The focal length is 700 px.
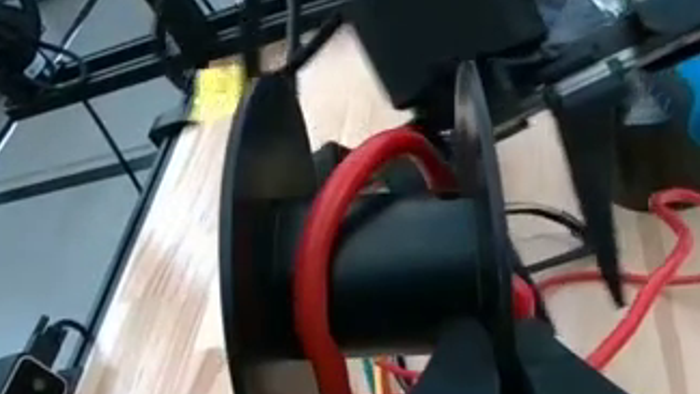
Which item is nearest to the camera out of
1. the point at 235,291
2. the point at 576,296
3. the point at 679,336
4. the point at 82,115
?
the point at 235,291

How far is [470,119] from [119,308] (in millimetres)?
502

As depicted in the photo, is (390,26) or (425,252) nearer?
(425,252)

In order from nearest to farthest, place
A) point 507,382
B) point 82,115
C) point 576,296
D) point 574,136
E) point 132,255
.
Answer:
point 507,382 → point 574,136 → point 576,296 → point 132,255 → point 82,115

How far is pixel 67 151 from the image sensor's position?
101.43 inches

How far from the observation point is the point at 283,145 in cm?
13.5

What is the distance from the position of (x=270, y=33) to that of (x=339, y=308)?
26.60 inches

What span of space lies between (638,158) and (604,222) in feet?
0.534

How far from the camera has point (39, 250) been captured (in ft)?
7.189

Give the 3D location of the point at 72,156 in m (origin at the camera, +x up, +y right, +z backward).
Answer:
(0.139, -0.960, -2.548)

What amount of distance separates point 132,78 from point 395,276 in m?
0.775

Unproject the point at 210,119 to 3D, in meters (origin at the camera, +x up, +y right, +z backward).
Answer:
(0.076, -0.136, -0.711)

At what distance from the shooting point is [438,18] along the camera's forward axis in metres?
0.247

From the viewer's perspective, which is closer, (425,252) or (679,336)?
(425,252)

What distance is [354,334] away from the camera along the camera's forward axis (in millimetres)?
119

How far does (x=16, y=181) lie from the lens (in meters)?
2.576

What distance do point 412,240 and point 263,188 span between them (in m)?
0.028

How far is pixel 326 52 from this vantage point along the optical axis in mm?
708

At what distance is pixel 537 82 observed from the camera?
0.250 metres

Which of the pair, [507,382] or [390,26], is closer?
[507,382]

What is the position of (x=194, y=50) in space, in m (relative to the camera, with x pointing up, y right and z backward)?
(0.159, -0.167, -0.793)

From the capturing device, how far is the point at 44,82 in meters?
0.863

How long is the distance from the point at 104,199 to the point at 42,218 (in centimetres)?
23.7
